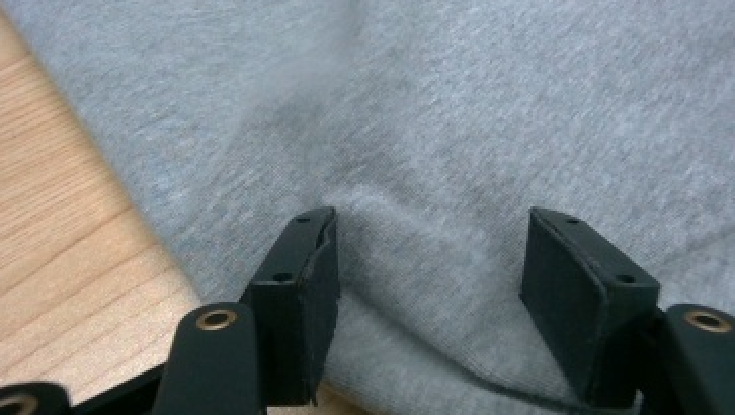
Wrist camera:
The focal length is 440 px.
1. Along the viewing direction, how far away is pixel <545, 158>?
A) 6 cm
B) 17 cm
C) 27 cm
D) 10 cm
D)
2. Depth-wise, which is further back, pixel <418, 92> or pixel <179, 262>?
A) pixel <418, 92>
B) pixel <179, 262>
A)
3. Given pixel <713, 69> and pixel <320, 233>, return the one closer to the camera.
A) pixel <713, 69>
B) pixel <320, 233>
B)
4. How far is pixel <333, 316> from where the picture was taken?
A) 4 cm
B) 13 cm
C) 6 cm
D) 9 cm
D)
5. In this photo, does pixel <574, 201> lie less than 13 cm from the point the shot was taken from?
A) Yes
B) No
A)
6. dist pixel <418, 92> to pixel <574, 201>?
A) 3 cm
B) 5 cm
B)
